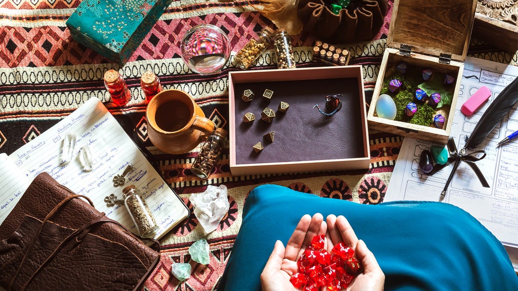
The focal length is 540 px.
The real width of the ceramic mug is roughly 9.2 cm.
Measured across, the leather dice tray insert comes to 20.5 cm.
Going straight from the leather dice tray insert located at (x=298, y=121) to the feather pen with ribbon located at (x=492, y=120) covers 29.1 cm.
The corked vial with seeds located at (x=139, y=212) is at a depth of 76.7 cm.
